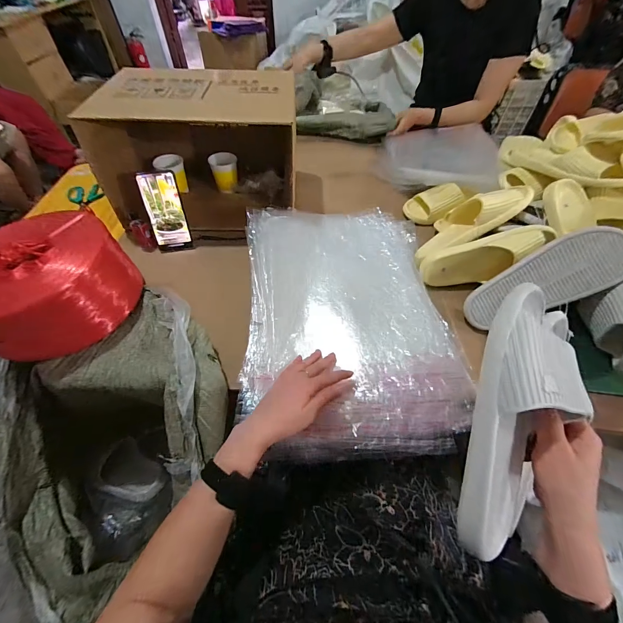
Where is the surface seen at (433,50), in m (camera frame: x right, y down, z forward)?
(0.440, -0.936, 1.096)

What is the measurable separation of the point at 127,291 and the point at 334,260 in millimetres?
401

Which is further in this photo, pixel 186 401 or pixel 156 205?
pixel 156 205

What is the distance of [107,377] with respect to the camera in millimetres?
493

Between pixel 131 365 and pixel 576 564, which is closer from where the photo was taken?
pixel 576 564

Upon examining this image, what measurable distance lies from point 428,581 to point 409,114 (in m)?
1.30

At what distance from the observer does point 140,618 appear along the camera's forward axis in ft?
0.94

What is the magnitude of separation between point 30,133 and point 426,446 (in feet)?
8.29

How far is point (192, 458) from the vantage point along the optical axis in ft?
1.46

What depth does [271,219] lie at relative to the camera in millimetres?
644

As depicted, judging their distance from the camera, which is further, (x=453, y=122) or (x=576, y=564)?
(x=453, y=122)

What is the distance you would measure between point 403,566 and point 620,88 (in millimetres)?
1496

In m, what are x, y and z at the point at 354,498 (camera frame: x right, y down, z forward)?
(0.070, 0.303, 0.488)

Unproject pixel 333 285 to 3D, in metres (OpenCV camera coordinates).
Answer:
(0.044, -0.049, 0.589)

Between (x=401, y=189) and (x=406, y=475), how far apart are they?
72.0cm

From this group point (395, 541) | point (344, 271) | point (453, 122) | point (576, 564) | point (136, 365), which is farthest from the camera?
point (453, 122)

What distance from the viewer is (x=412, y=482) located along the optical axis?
0.52 m

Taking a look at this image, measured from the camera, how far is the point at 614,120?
59.8 cm

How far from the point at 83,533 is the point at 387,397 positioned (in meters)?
0.57

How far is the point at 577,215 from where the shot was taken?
61.2 cm

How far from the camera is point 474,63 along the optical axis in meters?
1.04

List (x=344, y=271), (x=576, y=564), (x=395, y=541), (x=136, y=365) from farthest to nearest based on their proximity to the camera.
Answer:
(x=344, y=271)
(x=136, y=365)
(x=395, y=541)
(x=576, y=564)

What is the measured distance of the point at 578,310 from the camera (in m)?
0.56
